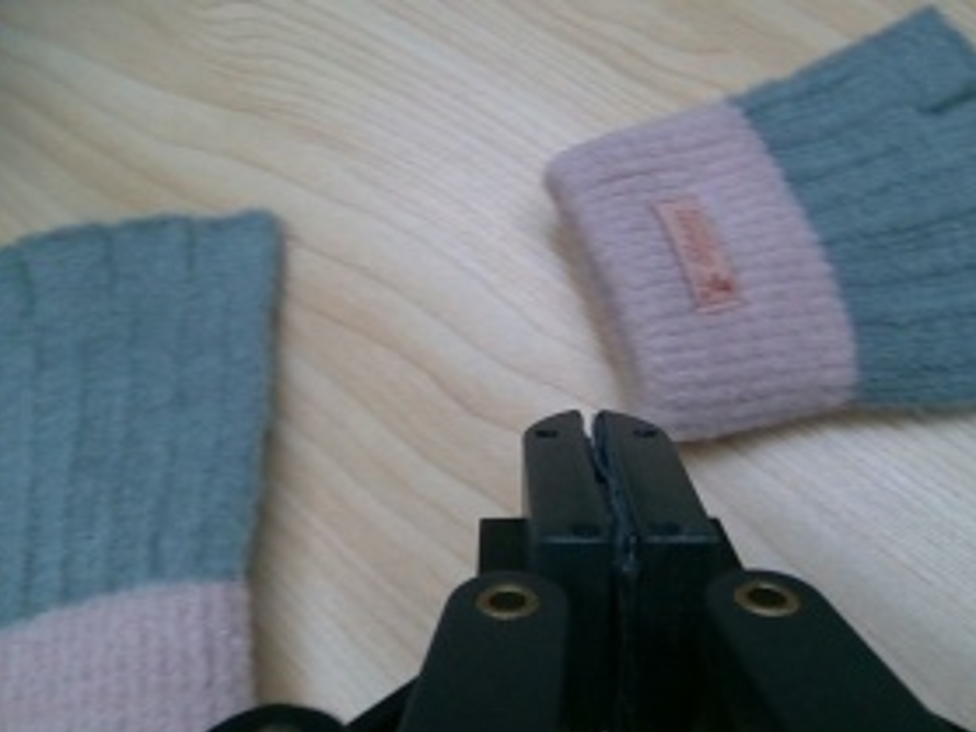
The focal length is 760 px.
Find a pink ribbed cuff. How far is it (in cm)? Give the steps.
Location: (711, 274)
Opposite edges: (610, 315), (812, 236)
Span in the image = sqrt((812 - 610)**2 + (315 - 236)**2) = 217 px
True span ~ 5.2 cm
Distance from the camera = focal length * true span / span in the image = 760 * 5.2 / 217 = 18.2 cm
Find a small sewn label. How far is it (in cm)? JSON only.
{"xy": [680, 211], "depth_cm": 18.2}
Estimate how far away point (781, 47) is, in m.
0.213
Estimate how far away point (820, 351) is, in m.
0.169
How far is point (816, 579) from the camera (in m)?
0.167
